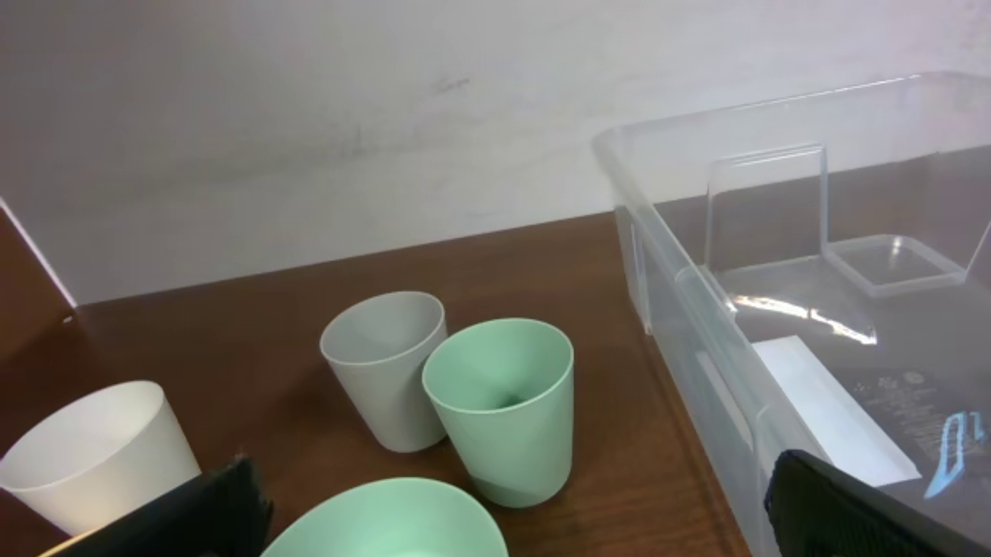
Prompt: Tell me the distance from the camera to the container seen at (832, 210). No need to be exact. Say it as you would aloud.
Response: Forty-four centimetres.

Prompt: Is the container seen at (832, 210) further left than the gripper is?
Response: No.

